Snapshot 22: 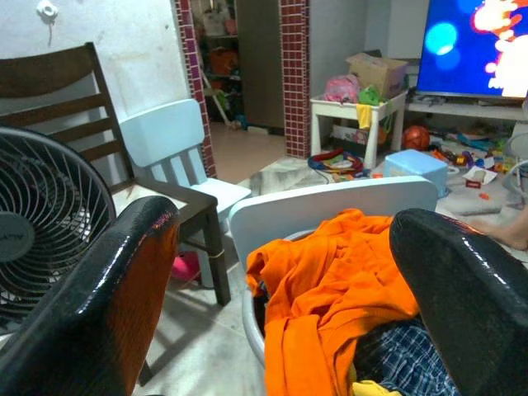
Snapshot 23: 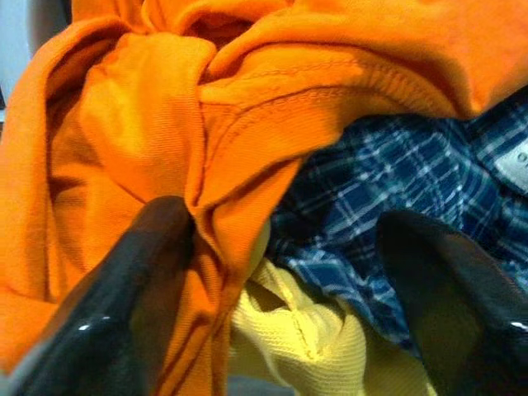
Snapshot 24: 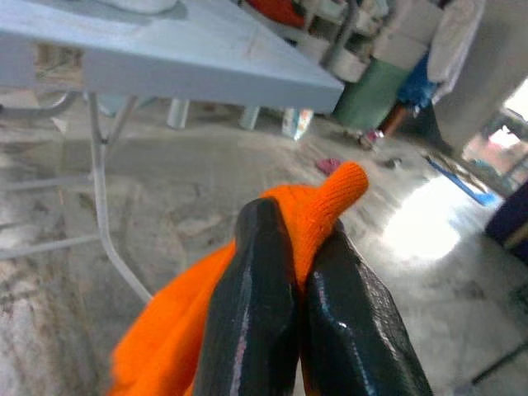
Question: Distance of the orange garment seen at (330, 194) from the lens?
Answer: Roughly 7.1 centimeters.

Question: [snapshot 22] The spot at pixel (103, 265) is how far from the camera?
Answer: Estimated at 6.3 centimeters.

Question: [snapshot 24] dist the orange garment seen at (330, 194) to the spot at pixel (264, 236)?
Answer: I get 1.7 centimeters.

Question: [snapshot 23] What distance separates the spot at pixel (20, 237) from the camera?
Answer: The spot at pixel (20, 237) sits about 9.1 centimeters away.

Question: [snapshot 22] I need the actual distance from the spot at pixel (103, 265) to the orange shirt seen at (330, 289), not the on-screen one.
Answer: Just about 38.4 centimeters.

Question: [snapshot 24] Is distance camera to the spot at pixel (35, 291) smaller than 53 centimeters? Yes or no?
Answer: No.

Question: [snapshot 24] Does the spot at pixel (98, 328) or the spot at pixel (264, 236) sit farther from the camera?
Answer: The spot at pixel (98, 328) is the more distant one.

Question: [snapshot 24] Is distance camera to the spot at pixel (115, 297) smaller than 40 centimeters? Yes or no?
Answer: No.

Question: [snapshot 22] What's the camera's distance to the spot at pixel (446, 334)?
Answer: That's 7.5 centimeters.

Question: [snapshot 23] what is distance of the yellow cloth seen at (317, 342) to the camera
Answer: The yellow cloth seen at (317, 342) sits about 9.3 centimeters away.

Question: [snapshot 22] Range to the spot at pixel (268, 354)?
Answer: About 35.1 centimeters from the camera.

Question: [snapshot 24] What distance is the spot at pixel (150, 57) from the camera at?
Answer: Maybe 33.2 centimeters.

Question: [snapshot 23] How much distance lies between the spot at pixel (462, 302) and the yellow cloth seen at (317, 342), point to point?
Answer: I get 4.3 centimeters.

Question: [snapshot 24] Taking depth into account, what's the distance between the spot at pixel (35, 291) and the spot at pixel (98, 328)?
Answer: Approximately 18.4 centimeters.

